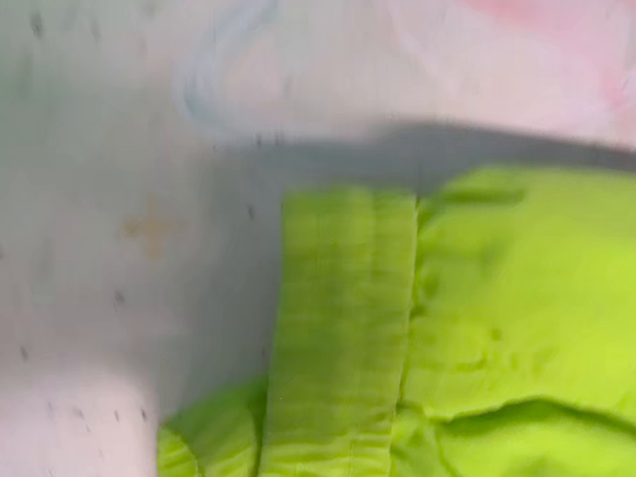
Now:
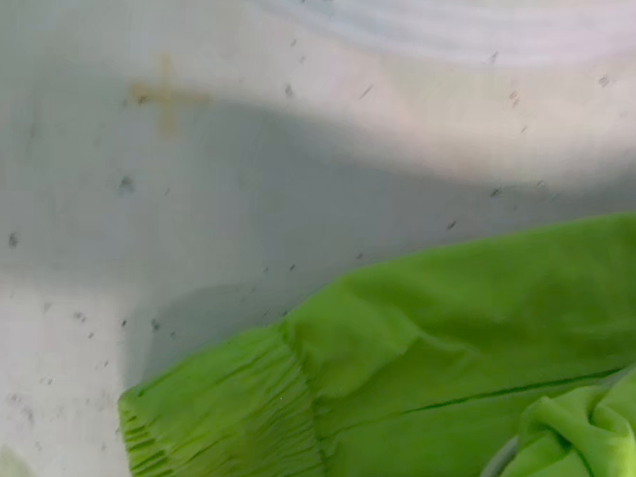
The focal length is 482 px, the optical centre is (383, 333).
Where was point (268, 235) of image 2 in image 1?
[239, 328]
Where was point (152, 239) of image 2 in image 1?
[140, 342]
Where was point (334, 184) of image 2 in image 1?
hidden
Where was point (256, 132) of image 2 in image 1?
[225, 246]
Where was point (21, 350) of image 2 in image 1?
[27, 448]
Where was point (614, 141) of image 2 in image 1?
hidden
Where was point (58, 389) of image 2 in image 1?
out of view
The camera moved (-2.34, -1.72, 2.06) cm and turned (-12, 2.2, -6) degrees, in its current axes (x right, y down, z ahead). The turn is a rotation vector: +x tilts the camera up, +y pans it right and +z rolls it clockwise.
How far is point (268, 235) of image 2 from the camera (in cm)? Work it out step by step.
In image 1: (239, 328)
Lens distortion: small
With the camera's turn undone = (239, 328) rotated by (12, -2.2, 6) degrees = (221, 208)
Shift in x = 221 - 268 = -47 px
Pixels from centre = 221 - 383 = -162 px
Depth = (focal length * move right - pixels from centre * move ahead) / shift = (482 * (-2.34) - (-162) * 2.06) / (-47) = (-1127.88 - (-333.72)) / (-47) = -794.16 / (-47) = 16.9 cm
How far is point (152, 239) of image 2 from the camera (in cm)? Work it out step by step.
In image 1: (140, 342)
Lens distortion: small
With the camera's turn undone = (140, 342) rotated by (12, -2.2, 6) degrees = (116, 211)
Shift in x = 116 - 152 = -36 px
Pixels from centre = 116 - 383 = -267 px
Depth = (focal length * move right - pixels from centre * move ahead) / shift = (482 * (-2.34) - (-267) * 2.06) / (-36) = (-1127.88 - (-550.02)) / (-36) = -577.86 / (-36) = 16.1 cm
